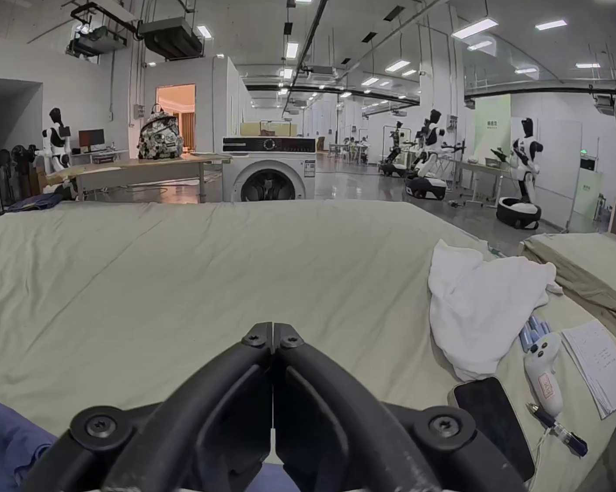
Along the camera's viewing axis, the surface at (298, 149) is 1.43 m out.
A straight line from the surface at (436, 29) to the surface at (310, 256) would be 7.68 m long.
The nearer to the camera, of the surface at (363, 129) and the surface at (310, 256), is the surface at (310, 256).
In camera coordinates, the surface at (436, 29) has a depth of 4.36 m.
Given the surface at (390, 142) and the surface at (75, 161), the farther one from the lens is the surface at (390, 142).
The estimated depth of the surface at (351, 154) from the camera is 6.95 m.
